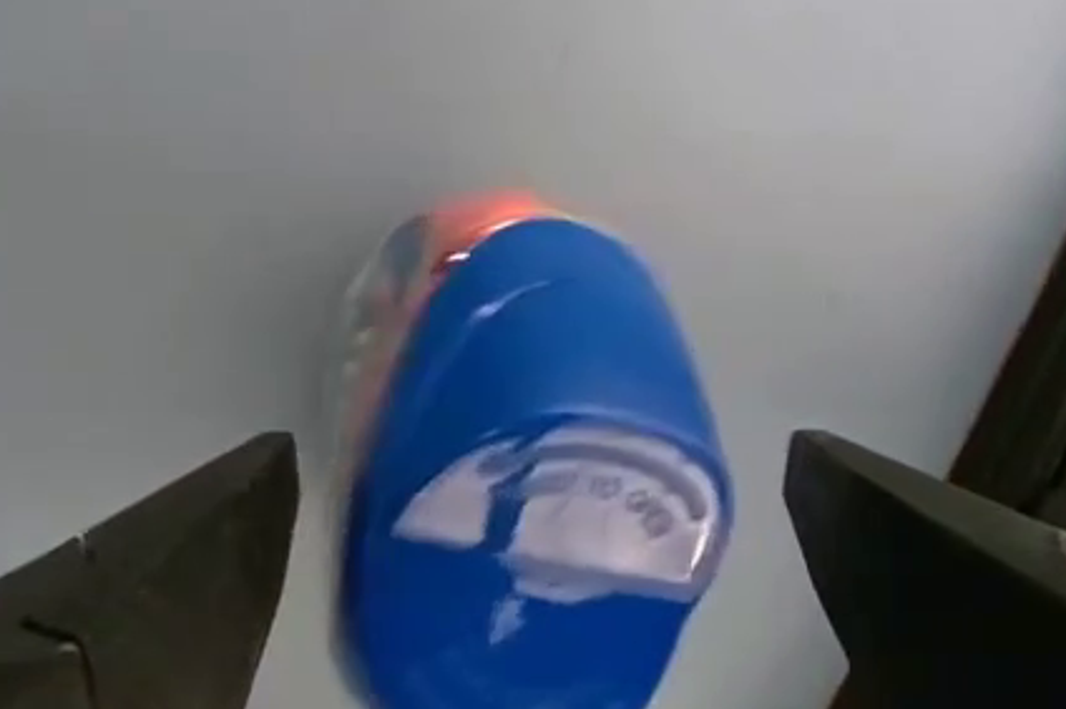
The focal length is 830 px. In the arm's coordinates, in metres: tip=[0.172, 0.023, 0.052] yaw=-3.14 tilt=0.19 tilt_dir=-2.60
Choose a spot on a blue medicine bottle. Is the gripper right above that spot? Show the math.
Blue medicine bottle: pixel (529, 494)
Spot straight below the gripper: (565, 480)
Gap right in the image ≈ -0.010 m
Gap up in the image ≈ 0.010 m
Image right, in the arm's axes = (cos(yaw), sin(yaw)) = (cos(-3.14), sin(-3.14)) = (-1.000, -0.002)
Image up, in the arm's axes = (-sin(yaw), cos(yaw)) = (0.002, -1.000)
Move = gap right × image right + gap up × image up = -0.010 × (-1.000, -0.002) + 0.010 × (0.002, -1.000) = (0.010, -0.010) m
New position = tip + move = (0.172, 0.023) + (0.010, -0.010) = (0.182, 0.013) m
Distance to move = √(0.010² + (-0.010)²) = 0.014 m
Lined up (within 0.02 m)? 0.014 < 0.02, so yes
